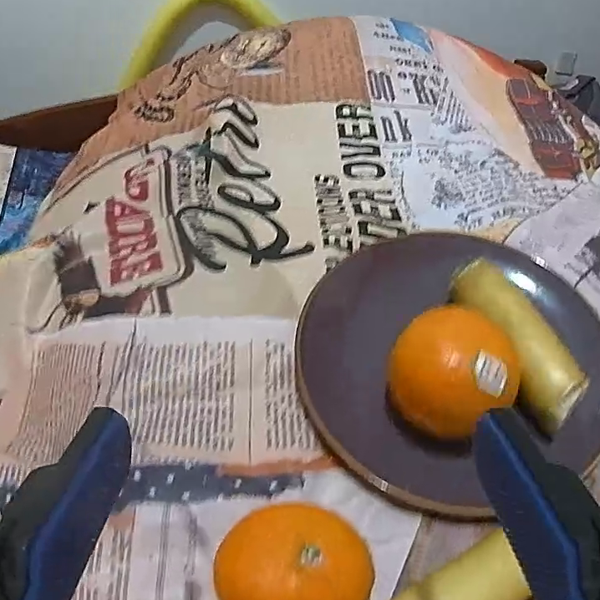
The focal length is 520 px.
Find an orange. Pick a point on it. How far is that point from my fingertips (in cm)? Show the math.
Where the fingertips would meet: at (303, 413), depth: about 13.1 cm
Orange: at (453, 367), depth: about 22.5 cm
Forward = object depth - fingertip depth = 22.5 - 13.1 = 9.4 cm
Right of the fingertips: about 6.8 cm
Down from the fingertips: about 0.5 cm
Total distance = sqrt(forward^2 + right^2 + down^2) = sqrt(9.4^2 + 6.8^2 + 0.5^2) = 11.6 cm
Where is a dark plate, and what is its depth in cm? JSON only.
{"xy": [351, 322], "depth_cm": 29.8}
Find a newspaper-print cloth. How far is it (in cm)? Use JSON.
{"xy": [277, 152], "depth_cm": 50.2}
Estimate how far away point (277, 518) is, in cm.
18.3
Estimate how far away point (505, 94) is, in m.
0.598
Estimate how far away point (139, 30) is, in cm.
130.6
